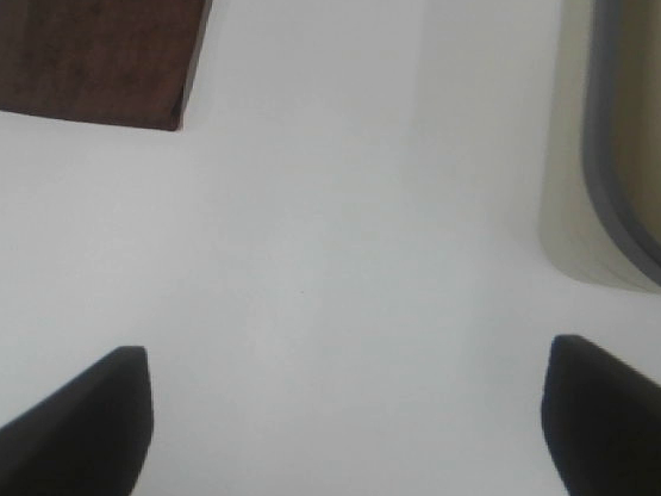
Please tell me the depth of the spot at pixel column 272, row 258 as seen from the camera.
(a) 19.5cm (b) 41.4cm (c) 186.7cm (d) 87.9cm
b

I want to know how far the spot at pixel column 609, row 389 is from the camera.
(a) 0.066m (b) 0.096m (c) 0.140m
b

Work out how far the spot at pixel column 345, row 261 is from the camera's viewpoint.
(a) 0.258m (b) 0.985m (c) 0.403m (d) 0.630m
c

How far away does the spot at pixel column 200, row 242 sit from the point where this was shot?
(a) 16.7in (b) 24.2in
a

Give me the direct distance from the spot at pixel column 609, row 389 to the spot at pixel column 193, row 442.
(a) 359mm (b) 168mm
a

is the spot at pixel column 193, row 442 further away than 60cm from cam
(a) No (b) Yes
a

